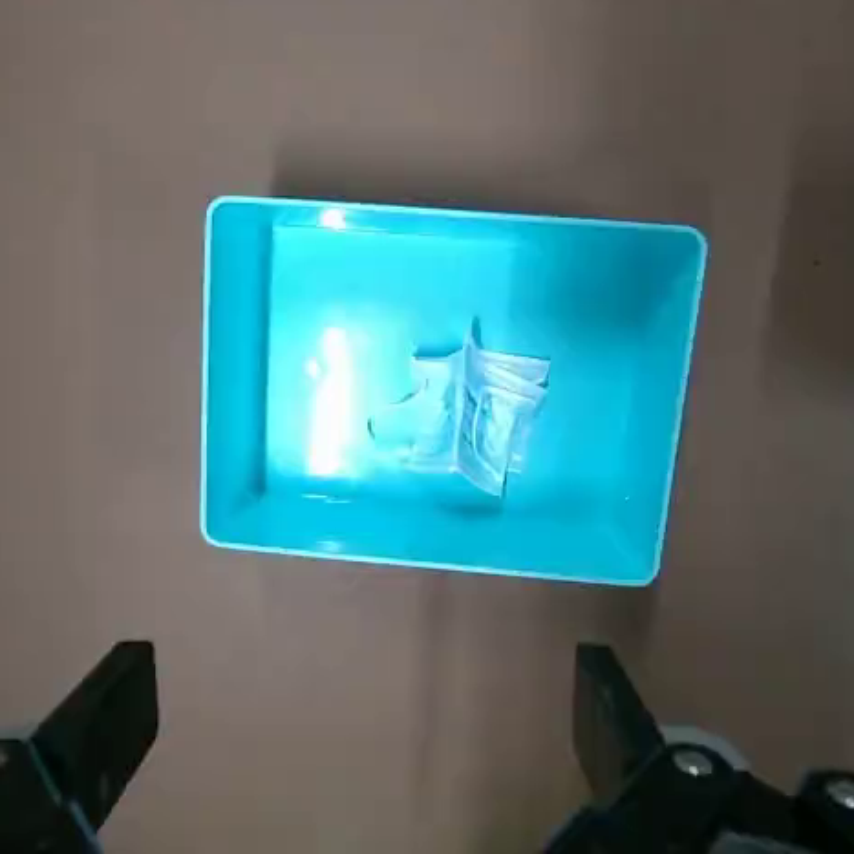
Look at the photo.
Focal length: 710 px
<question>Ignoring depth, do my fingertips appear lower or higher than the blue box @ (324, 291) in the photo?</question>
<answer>lower</answer>
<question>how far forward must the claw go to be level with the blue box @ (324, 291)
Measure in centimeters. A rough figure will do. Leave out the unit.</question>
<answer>43</answer>
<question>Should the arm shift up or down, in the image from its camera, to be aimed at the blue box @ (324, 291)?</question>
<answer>up</answer>
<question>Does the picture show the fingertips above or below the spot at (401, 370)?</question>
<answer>below</answer>
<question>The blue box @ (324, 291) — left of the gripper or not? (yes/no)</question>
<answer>yes</answer>
